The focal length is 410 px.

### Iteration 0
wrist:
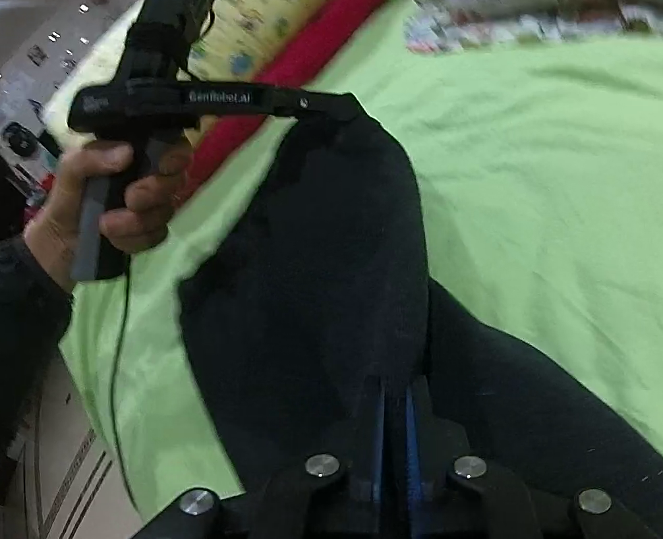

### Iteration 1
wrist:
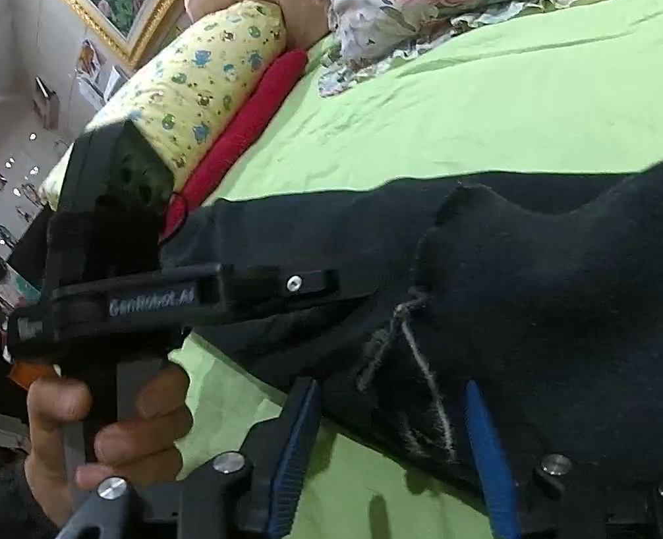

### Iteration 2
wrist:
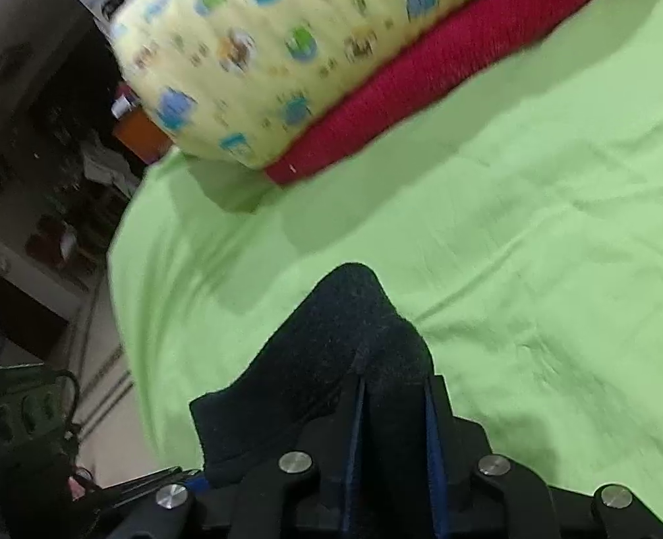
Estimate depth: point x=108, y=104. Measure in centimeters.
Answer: ~332.5 centimeters
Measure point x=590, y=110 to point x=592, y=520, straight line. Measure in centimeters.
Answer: ~24.6 centimeters
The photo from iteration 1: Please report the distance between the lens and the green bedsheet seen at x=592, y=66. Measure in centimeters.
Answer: ~22.4 centimeters
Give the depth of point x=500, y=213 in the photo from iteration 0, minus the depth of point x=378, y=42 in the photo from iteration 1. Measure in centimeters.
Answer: -27.0 centimeters
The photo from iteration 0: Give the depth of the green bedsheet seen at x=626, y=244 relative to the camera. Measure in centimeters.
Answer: ~15.3 centimeters
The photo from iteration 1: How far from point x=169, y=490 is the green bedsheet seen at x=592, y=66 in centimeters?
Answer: ~33.4 centimeters
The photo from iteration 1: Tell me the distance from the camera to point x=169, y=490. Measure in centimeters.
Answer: ~7.5 centimeters
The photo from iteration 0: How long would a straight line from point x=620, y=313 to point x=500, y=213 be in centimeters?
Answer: ~8.9 centimeters
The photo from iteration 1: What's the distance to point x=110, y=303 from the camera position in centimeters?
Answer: ~12.1 centimeters
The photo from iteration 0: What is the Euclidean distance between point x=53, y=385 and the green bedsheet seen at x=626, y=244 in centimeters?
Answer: ~325.8 centimeters
